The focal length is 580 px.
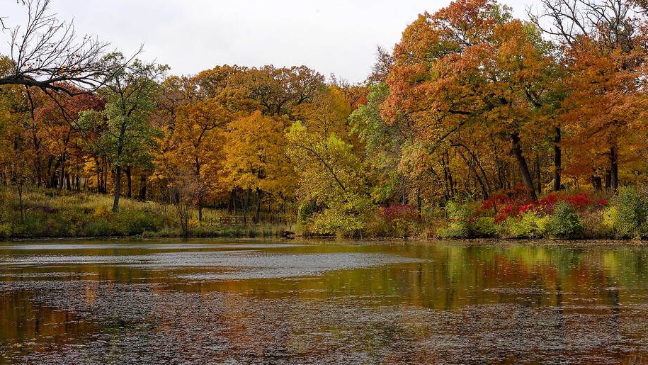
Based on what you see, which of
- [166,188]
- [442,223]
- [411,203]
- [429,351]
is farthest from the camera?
[166,188]

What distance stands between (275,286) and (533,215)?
2261 centimetres

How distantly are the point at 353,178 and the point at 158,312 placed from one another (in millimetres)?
29882

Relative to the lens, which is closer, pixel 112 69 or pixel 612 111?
pixel 112 69

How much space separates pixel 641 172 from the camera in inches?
1935

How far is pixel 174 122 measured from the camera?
60076 mm

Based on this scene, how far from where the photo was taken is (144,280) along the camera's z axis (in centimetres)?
1387

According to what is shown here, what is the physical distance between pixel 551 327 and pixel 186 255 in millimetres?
18329

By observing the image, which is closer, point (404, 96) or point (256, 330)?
point (256, 330)

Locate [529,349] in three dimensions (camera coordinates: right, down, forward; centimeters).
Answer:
(226, 183, 641)

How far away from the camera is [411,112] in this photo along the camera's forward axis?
36.0 meters

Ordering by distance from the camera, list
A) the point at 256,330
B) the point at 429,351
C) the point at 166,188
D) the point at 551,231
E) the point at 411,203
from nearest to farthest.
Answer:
the point at 429,351 < the point at 256,330 < the point at 551,231 < the point at 411,203 < the point at 166,188

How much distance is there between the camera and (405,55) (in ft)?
122

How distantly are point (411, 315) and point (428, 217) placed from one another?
2905cm

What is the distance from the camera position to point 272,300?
10.4m

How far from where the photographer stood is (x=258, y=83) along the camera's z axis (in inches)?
2690

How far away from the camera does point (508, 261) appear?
60.3 feet

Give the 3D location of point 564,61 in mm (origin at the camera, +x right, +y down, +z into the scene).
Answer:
(15734, -7939, 38249)

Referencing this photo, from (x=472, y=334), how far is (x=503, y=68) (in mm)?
28431

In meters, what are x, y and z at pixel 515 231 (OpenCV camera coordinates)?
(10.50, 2.69, 31.98)

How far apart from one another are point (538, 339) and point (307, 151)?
107 feet

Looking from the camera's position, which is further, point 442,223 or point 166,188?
point 166,188

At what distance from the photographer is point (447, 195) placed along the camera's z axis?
4280 centimetres
